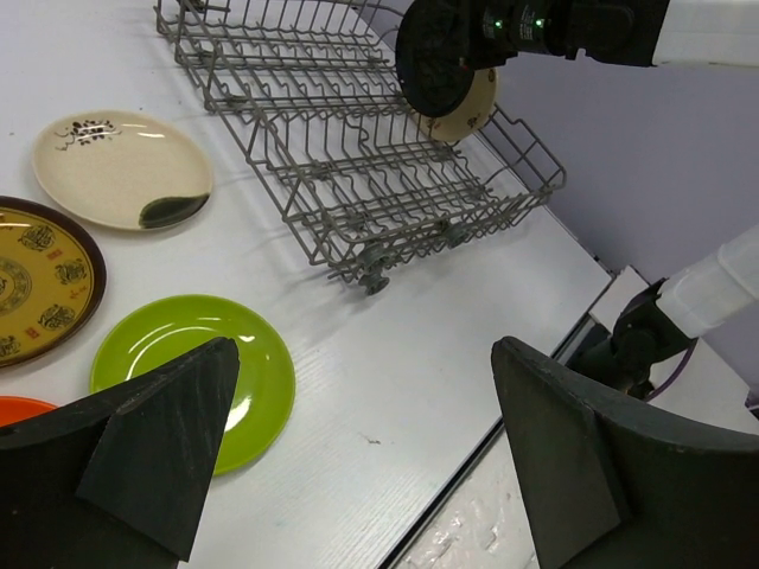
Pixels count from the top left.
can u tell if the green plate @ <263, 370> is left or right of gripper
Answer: left
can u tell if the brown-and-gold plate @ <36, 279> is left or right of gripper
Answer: left
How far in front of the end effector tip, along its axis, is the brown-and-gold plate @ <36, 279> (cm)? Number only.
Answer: 14.9
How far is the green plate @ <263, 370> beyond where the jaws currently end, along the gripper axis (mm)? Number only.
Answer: 115
